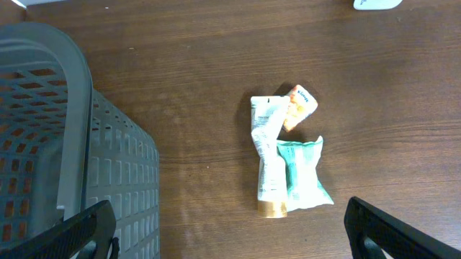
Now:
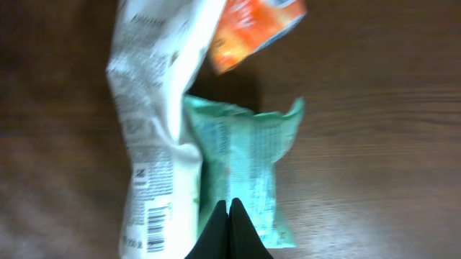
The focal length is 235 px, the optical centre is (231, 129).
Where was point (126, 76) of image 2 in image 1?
[257, 135]
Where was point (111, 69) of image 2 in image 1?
[252, 133]
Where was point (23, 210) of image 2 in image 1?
[217, 190]
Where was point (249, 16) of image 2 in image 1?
[296, 109]
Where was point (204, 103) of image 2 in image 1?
[283, 142]
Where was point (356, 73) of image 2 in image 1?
[351, 123]
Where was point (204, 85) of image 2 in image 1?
[281, 136]
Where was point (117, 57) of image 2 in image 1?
[254, 129]
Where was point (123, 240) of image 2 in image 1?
[260, 191]
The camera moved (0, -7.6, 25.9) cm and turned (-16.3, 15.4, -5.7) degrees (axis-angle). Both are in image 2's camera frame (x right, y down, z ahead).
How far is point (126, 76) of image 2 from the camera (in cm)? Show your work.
Match in image 1: (257, 135)
Lens distortion: small
Without the rotation = (257, 135) rotated by (16.3, -15.4, 5.7) degrees = (196, 66)
Shift in x = 196 - 126 = 70 px
Pixels from centre = 196 - 231 = -35 px
Depth = (focal length * move right - pixels from centre * move ahead) / shift = (235 * 0 - (-35) * 25.9) / 70 = (0 - (-906.5)) / 70 = 906.5 / 70 = 12.9 cm
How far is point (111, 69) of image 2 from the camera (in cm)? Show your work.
Match in image 1: (252, 133)
Lens distortion: small
Without the rotation = (252, 133) rotated by (16.3, -15.4, 5.7) degrees = (191, 63)
Shift in x = 191 - 111 = 80 px
Pixels from centre = 191 - 231 = -40 px
Depth = (focal length * move right - pixels from centre * move ahead) / shift = (235 * 0 - (-40) * 25.9) / 80 = (0 - (-1036)) / 80 = 1036 / 80 = 12.9 cm
